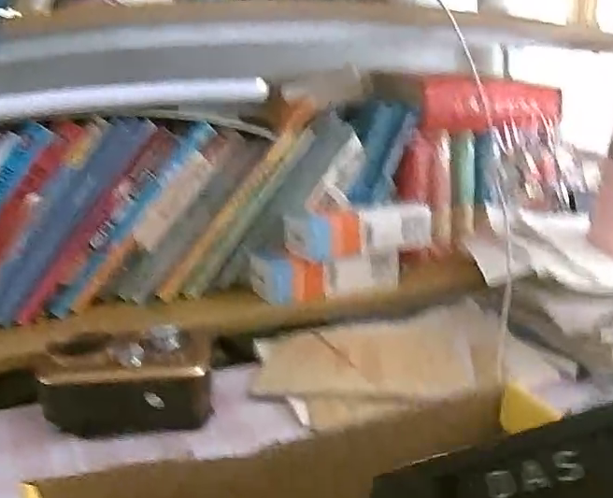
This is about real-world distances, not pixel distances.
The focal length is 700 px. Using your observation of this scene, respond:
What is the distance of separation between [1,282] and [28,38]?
0.758 feet

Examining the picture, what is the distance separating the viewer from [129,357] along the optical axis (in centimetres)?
51.0

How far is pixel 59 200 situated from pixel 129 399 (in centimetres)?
22.5

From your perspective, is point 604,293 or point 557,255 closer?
point 604,293

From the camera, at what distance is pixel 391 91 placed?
80.9cm

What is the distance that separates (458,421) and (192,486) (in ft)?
0.437

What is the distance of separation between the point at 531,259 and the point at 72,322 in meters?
0.440

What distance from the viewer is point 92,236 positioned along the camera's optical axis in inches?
25.45

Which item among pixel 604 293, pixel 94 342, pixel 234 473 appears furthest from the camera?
pixel 604 293

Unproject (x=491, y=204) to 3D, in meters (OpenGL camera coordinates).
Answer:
(0.208, 0.055, -0.774)

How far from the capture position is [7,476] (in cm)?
45.3

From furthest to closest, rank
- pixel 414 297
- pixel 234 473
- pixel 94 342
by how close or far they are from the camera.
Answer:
pixel 414 297 > pixel 94 342 > pixel 234 473

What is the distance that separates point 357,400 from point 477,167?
36.3 cm

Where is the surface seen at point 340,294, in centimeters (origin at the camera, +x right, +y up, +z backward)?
(3.4, -4.5, -69.6)

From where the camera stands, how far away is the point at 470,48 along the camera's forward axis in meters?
1.013

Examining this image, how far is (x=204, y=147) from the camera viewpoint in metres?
0.672

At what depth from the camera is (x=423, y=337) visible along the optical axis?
0.658m

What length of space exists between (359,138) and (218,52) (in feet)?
0.574

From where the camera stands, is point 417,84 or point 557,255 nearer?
point 557,255

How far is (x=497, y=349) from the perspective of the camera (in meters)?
0.641

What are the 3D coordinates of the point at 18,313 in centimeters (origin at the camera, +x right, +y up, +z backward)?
(-27.4, -5.4, -62.8)

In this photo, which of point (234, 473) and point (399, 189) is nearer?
point (234, 473)

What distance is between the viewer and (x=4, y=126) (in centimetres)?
59.9
